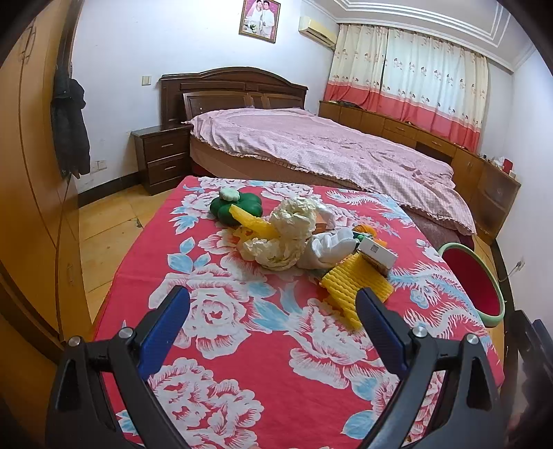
In terms of distance to the camera, which is greater: the point at (x=171, y=119) or the point at (x=96, y=188)?
A: the point at (x=96, y=188)
B: the point at (x=171, y=119)
B
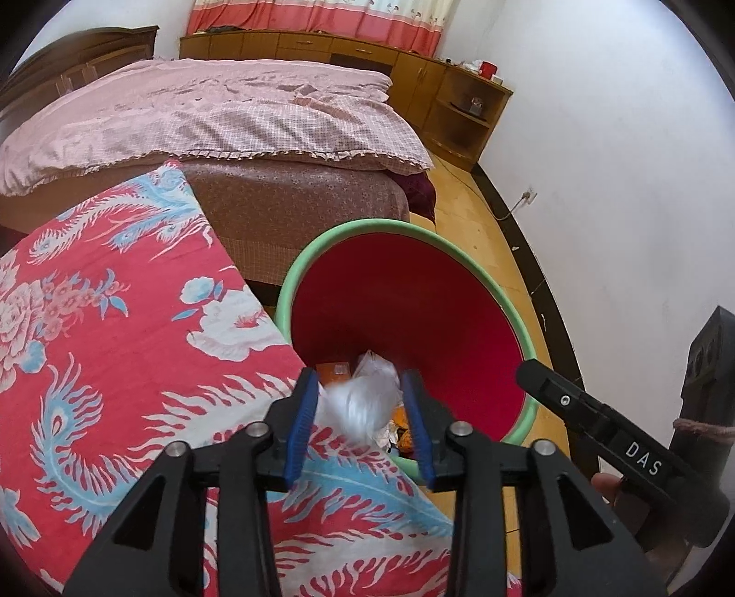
In terms of distance to the camera, which is greater: the point at (x=503, y=137) or the point at (x=302, y=526)?
A: the point at (x=302, y=526)
B: the point at (x=503, y=137)
B
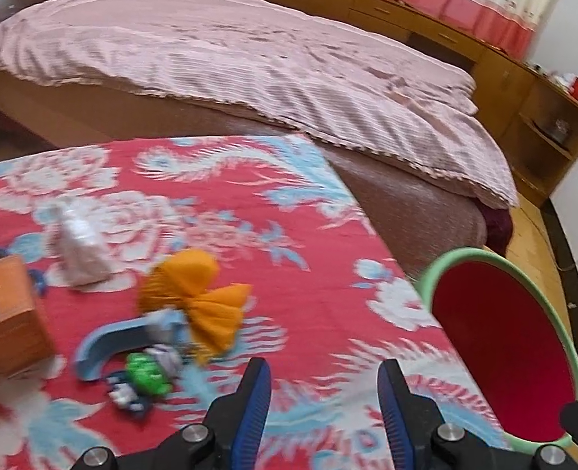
In terms of distance to the camera, which is greater: the point at (x=162, y=400) or the point at (x=239, y=132)?
A: the point at (x=239, y=132)
B: the point at (x=162, y=400)
A
